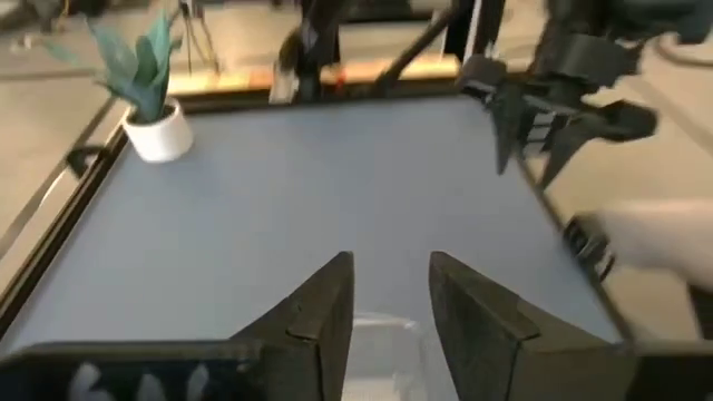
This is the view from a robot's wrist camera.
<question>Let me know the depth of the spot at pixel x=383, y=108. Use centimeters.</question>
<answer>77.2 centimeters</answer>
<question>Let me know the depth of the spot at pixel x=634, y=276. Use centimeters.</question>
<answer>46.7 centimeters</answer>
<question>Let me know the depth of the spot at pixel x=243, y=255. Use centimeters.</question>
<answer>51.2 centimeters</answer>
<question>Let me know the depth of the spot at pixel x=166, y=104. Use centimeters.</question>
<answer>66.6 centimeters</answer>
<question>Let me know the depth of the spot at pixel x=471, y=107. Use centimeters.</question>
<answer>76.4 centimeters</answer>
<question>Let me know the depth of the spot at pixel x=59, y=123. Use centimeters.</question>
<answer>250.5 centimeters</answer>
